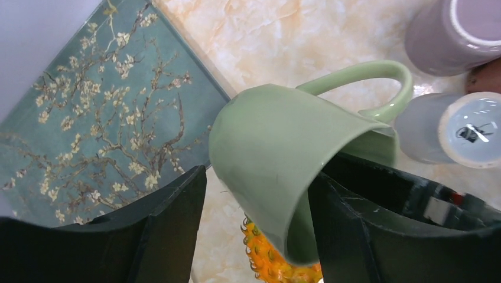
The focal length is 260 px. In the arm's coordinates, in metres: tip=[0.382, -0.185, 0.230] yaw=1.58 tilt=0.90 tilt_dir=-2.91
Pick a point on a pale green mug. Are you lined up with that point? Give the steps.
Pale green mug: pixel (265, 147)
Going straight down, the gripper lands at: (254, 174)
Error right in the picture ≈ 0.012 m
Error up in the picture ≈ 0.016 m
Picture right, in the arm's axes = (cos(yaw), sin(yaw)) = (cos(1.58), sin(1.58)) = (-0.009, 1.000)
Picture up, in the arm's axes = (-sin(yaw), cos(yaw)) = (-1.000, -0.009)
Move = error right × picture right + error up × picture up = 0.012 × (-0.009, 1.000) + 0.016 × (-1.000, -0.009) = (-0.016, 0.012) m
New position = tip + move = (0.382, -0.185) + (-0.016, 0.012) = (0.366, -0.173) m
Length of the move = √((-0.016)² + 0.012²) = 0.02000 m
Lined up (within 0.02 m)? 0.02000 ≥ 0.02, so no
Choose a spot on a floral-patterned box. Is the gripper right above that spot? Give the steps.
Floral-patterned box: pixel (88, 118)
Going straight down, the gripper lands at: (254, 174)
Error right in the picture ≈ -0.341 m
Error up in the picture ≈ 0.058 m
Picture right, in the arm's axes = (cos(yaw), sin(yaw)) = (cos(1.58), sin(1.58)) = (-0.009, 1.000)
Picture up, in the arm's axes = (-sin(yaw), cos(yaw)) = (-1.000, -0.009)
Move = error right × picture right + error up × picture up = -0.341 × (-0.009, 1.000) + 0.058 × (-1.000, -0.009) = (-0.055, -0.342) m
New position = tip + move = (0.382, -0.185) + (-0.055, -0.342) = (0.327, -0.527) m
Length of the move = √((-0.055)² + (-0.342)²) = 0.346 m
Lined up (within 0.02 m)? 0.346 ≥ 0.02, so no
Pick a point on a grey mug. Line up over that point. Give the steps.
Grey mug: pixel (449, 126)
Going straight down, the gripper lands at: (254, 174)
Error right in the picture ≈ 0.147 m
Error up in the picture ≈ 0.033 m
Picture right, in the arm's axes = (cos(yaw), sin(yaw)) = (cos(1.58), sin(1.58)) = (-0.009, 1.000)
Picture up, in the arm's axes = (-sin(yaw), cos(yaw)) = (-1.000, -0.009)
Move = error right × picture right + error up × picture up = 0.147 × (-0.009, 1.000) + 0.033 × (-1.000, -0.009) = (-0.034, 0.147) m
New position = tip + move = (0.382, -0.185) + (-0.034, 0.147) = (0.348, -0.038) m
Length of the move = √((-0.034)² + 0.147²) = 0.151 m
Lined up before the move (within 0.02 m)? 0.151 ≥ 0.02, so no
